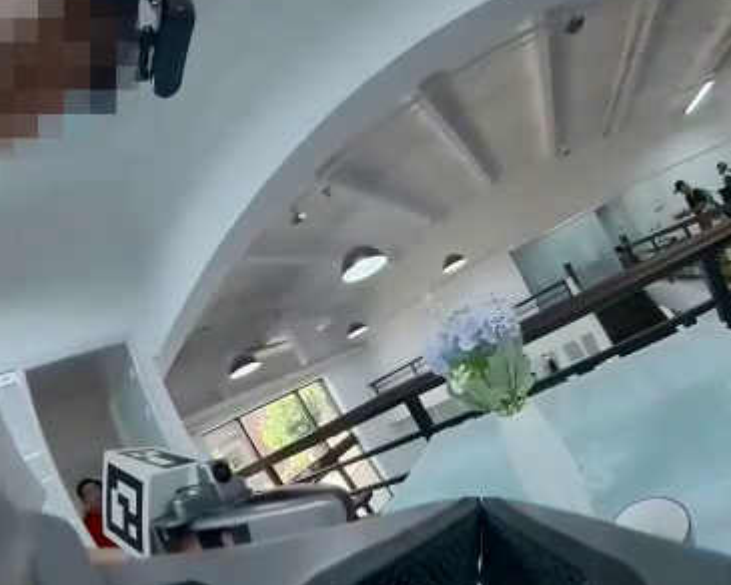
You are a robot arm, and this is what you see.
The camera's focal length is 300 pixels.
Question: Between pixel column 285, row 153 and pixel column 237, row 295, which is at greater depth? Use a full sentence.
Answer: Of pixel column 285, row 153 and pixel column 237, row 295, the camera is farther from pixel column 237, row 295.

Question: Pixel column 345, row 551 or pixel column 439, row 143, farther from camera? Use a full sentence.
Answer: In terms of distance to the camera, between pixel column 345, row 551 and pixel column 439, row 143 the larger belongs to pixel column 439, row 143.

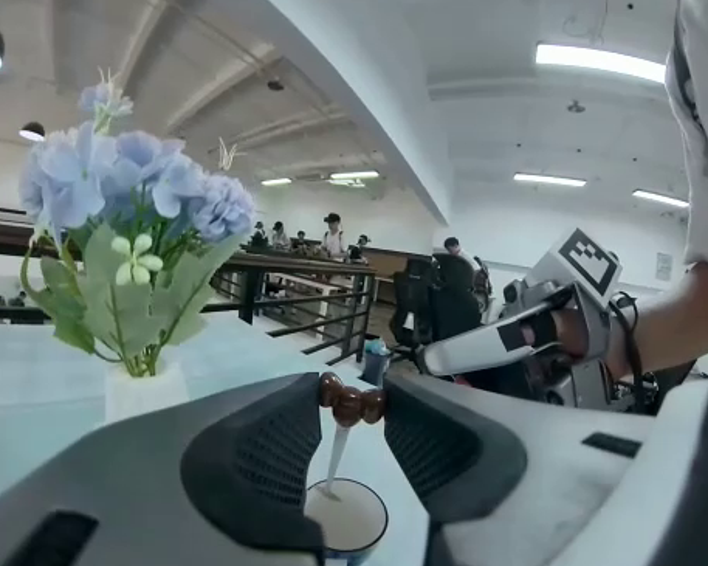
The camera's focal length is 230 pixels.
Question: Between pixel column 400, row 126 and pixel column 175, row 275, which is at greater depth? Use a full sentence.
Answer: Of pixel column 400, row 126 and pixel column 175, row 275, the camera is farther from pixel column 400, row 126.

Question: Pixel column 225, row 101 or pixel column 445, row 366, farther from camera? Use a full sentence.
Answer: In terms of distance to the camera, between pixel column 225, row 101 and pixel column 445, row 366 the larger belongs to pixel column 225, row 101.

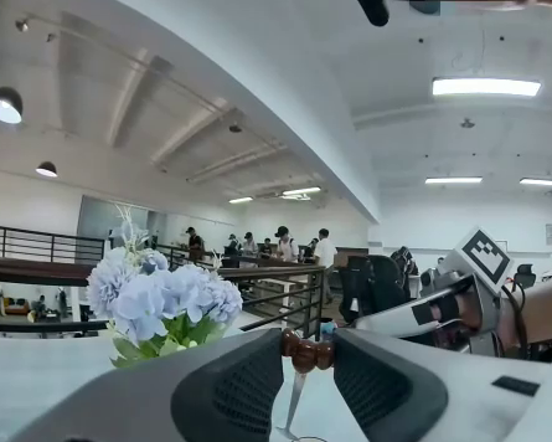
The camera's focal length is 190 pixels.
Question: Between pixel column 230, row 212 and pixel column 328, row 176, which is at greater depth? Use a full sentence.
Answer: Of pixel column 230, row 212 and pixel column 328, row 176, the camera is farther from pixel column 230, row 212.

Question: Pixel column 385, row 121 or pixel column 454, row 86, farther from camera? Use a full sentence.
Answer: In terms of distance to the camera, between pixel column 385, row 121 and pixel column 454, row 86 the larger belongs to pixel column 385, row 121.

